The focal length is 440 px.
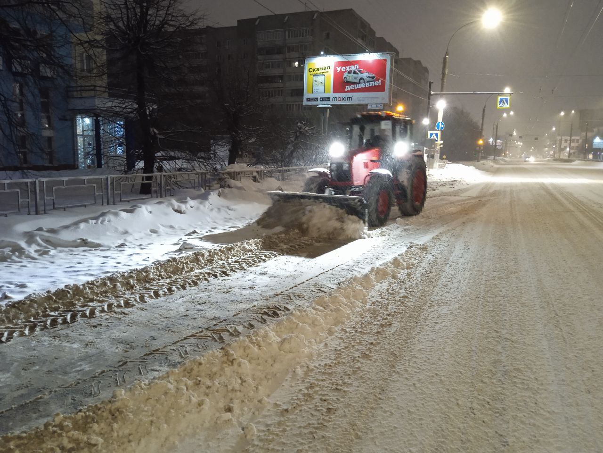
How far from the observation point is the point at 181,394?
10.3ft

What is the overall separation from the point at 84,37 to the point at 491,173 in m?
28.5

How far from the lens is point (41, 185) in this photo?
10789 millimetres

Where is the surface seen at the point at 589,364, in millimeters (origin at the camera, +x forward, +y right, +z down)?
(3740, 2424, 1161)

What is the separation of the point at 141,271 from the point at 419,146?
9.41 meters

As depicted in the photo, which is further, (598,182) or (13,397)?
(598,182)

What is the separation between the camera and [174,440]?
277 cm

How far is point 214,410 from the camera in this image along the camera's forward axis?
10.0 ft

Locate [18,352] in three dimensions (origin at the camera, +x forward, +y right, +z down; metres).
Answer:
(4.06, -2.59, 1.15)

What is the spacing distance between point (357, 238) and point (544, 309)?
4.35 m

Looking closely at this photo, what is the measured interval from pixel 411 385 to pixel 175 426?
176cm

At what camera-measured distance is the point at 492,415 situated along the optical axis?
3035mm

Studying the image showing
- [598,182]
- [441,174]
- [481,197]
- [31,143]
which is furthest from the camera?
[441,174]

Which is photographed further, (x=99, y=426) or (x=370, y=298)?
(x=370, y=298)

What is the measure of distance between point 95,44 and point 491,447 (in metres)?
16.1

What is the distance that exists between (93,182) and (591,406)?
1199cm

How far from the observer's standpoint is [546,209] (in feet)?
43.8

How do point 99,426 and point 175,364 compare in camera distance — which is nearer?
point 99,426

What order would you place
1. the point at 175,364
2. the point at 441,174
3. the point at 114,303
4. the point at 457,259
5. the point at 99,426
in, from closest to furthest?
the point at 99,426, the point at 175,364, the point at 114,303, the point at 457,259, the point at 441,174

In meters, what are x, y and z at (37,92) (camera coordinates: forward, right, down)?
(11.16, -6.64, -3.36)

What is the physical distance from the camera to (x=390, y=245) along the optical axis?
8414mm

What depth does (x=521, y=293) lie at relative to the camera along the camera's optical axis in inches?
221

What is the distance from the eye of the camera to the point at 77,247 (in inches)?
318
